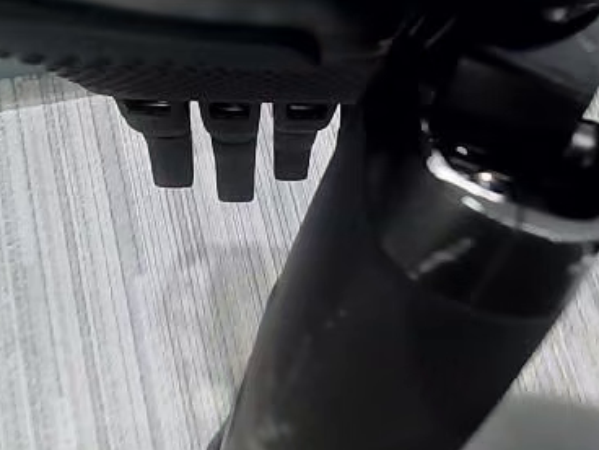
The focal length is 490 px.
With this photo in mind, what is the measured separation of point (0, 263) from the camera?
56.1cm

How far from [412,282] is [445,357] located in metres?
0.012

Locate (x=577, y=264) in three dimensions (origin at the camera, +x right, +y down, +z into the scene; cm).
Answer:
(3.1, 0.4, 5.6)

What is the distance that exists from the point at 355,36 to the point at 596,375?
69.4 cm

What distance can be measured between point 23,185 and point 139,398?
282mm

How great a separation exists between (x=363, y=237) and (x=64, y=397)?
0.585 m

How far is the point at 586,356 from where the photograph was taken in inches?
24.61

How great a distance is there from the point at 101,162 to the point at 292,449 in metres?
0.568

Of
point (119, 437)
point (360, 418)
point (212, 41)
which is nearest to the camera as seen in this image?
point (212, 41)

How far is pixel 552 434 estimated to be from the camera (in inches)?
5.69

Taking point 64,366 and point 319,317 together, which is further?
point 64,366

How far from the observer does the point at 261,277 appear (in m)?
0.595

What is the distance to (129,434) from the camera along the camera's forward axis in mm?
555

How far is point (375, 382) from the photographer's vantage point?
0.073 metres

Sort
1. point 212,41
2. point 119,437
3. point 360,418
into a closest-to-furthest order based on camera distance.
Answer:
1. point 212,41
2. point 360,418
3. point 119,437

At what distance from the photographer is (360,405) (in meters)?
0.077

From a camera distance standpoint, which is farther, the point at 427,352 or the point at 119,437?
the point at 119,437

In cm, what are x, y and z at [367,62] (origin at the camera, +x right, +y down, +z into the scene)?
(0.9, -2.1, 6.4)

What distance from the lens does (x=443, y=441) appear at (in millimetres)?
78

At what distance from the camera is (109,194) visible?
0.587m

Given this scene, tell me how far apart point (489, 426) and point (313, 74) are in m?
0.117

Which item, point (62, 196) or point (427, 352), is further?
point (62, 196)

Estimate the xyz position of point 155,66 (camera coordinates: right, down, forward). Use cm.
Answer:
(-2.0, -2.2, 6.8)
